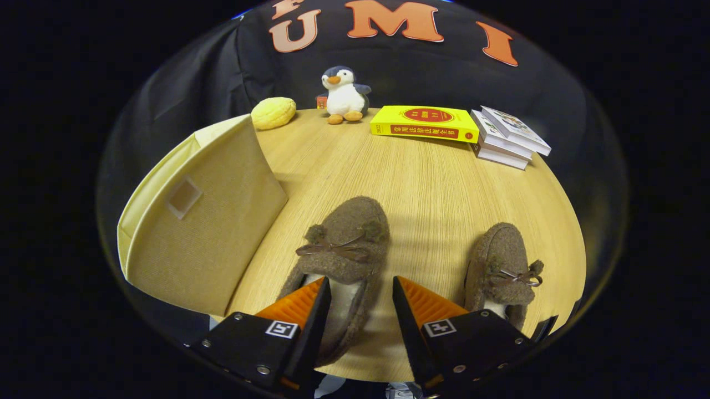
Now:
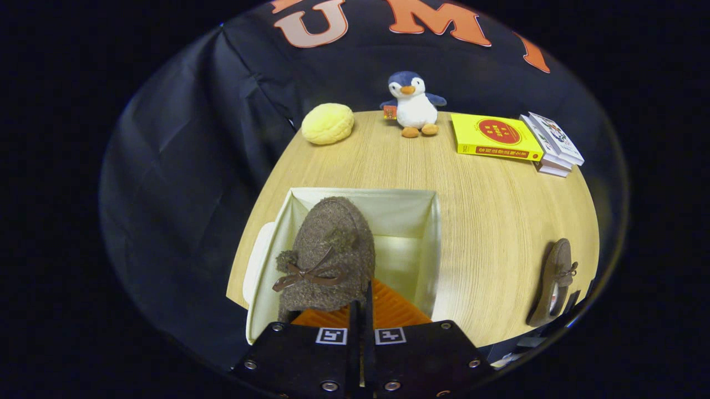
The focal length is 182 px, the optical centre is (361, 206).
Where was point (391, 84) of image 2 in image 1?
[323, 77]
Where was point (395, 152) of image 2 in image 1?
[312, 133]
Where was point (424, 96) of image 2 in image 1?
[351, 86]
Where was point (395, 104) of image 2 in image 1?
[326, 95]
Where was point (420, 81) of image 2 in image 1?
[348, 72]
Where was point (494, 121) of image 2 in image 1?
[428, 109]
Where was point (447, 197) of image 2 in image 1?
[334, 165]
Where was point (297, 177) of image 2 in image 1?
hidden
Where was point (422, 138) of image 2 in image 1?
[346, 124]
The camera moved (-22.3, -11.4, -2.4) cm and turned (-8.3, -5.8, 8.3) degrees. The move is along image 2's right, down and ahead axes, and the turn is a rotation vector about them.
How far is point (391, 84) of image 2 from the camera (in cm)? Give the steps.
Match in image 1: (323, 77)
Lens distortion: too large to triangulate
Estimated depth ≈ 37.9 cm
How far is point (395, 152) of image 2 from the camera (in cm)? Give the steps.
Match in image 1: (312, 133)
Lens distortion: too large to triangulate
Estimated depth ≈ 46.9 cm
